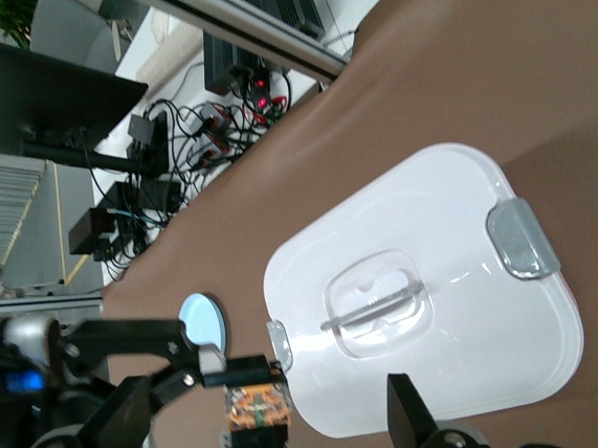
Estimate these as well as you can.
Depth to the point at (x=1, y=56), please.

I'd estimate 74 cm.

Next, the distance between the point at (x=134, y=443) and the point at (x=272, y=116).

Around 71 cm, point to point.

Distance from camera: which is greater, the point at (x=272, y=116) or the point at (x=105, y=164)?

I'd go with the point at (x=105, y=164).

Report the point-to-point distance between the point at (x=460, y=423) and the point at (x=105, y=164).

Roughly 100 cm in a straight line.

I'm wondering how far the point at (x=1, y=56) is from the point at (x=60, y=125).

~25 cm

Of the point at (x=34, y=109) and the point at (x=460, y=423), which lies nearer to the camera?

I'd say the point at (x=460, y=423).

What's the camera depth reading for the point at (x=134, y=443)?

13 cm, roughly.

